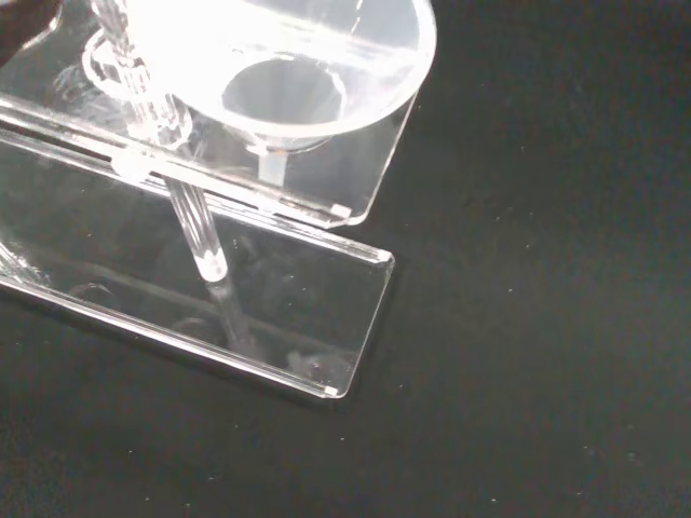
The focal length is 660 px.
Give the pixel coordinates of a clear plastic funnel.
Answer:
(314, 64)

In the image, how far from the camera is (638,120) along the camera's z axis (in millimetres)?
460

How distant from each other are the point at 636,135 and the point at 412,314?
20.8cm

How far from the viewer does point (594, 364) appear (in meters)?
0.38

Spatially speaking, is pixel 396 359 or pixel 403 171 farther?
pixel 403 171

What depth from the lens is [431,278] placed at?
0.40m

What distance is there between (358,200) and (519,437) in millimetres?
202

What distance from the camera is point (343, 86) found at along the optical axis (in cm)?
23.1

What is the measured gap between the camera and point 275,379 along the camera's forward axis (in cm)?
36.7

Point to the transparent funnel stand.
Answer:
(323,313)

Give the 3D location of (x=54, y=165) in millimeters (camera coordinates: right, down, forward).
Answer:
(-191, -61, 431)

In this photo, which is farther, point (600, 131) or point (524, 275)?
point (600, 131)

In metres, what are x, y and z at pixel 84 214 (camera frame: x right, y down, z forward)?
(-0.165, -0.029, 0.415)

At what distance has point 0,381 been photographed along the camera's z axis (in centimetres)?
36.5

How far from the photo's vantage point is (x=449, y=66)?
48.1cm

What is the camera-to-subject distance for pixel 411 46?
0.675ft

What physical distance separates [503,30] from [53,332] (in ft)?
1.23

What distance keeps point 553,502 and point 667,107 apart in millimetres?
289

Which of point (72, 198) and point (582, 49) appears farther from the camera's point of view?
point (582, 49)
